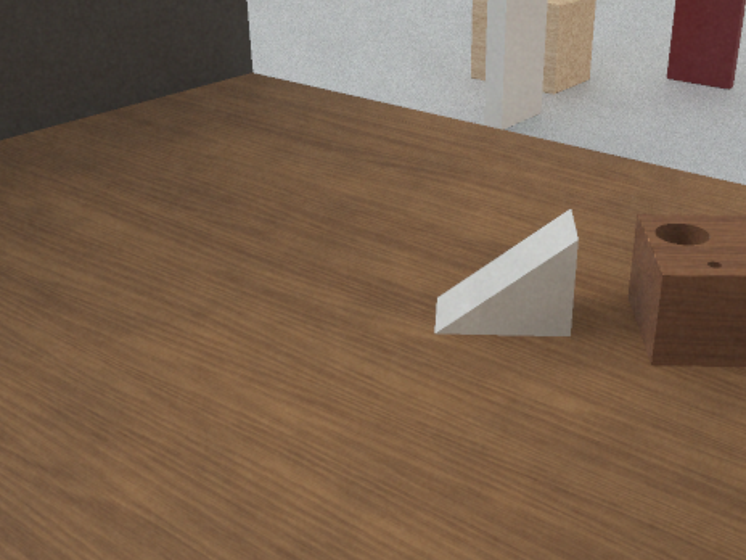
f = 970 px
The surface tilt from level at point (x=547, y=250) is 37°.
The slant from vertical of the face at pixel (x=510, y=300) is 0°.
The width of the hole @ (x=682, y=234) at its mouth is 1 inch.
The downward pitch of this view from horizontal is 26°.
